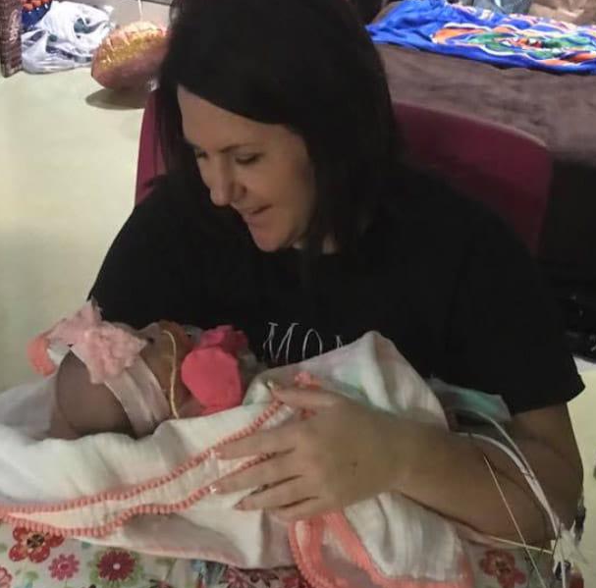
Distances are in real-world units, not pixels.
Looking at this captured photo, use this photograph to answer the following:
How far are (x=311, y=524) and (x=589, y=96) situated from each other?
2280mm

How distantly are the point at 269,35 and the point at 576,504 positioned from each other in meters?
0.68

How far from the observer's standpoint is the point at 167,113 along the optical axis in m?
1.09

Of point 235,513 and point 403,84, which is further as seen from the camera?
point 403,84

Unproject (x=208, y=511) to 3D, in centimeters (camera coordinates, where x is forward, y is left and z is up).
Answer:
(89, 10, -25)

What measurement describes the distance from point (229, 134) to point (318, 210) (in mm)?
153

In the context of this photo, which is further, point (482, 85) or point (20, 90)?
point (20, 90)

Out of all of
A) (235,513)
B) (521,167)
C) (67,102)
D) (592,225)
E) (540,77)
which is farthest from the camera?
(67,102)

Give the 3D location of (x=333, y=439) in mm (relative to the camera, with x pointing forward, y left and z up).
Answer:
(851, -38, -156)

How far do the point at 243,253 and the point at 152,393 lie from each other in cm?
25

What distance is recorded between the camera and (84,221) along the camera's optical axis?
9.03 feet

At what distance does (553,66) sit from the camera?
293cm

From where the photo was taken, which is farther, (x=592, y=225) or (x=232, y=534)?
(x=592, y=225)

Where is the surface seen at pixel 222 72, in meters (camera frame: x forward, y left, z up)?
(0.90, 0.09, 0.25)

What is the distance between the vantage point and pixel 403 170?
1039 mm

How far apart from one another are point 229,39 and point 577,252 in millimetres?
1752

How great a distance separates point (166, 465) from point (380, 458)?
0.23 m

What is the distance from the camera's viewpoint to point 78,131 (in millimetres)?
3354

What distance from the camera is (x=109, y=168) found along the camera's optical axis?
3.10 m

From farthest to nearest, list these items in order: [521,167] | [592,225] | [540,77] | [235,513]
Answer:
[540,77] > [592,225] > [521,167] > [235,513]

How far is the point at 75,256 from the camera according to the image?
2.56m

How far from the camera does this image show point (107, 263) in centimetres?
111

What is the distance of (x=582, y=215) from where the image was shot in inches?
91.9
